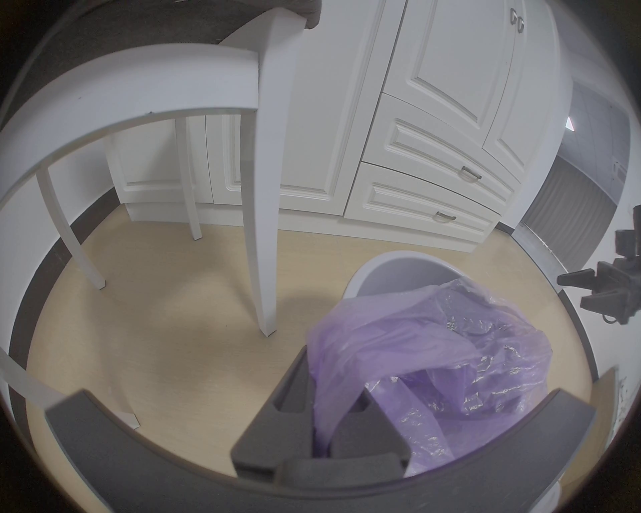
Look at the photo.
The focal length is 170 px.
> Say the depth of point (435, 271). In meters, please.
About 0.20 meters
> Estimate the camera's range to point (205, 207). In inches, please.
About 18 inches
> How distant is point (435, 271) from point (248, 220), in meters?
About 0.23 meters
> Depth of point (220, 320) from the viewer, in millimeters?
About 315 millimeters
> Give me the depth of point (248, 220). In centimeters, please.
About 15 centimeters
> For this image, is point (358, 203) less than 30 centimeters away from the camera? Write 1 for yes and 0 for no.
0
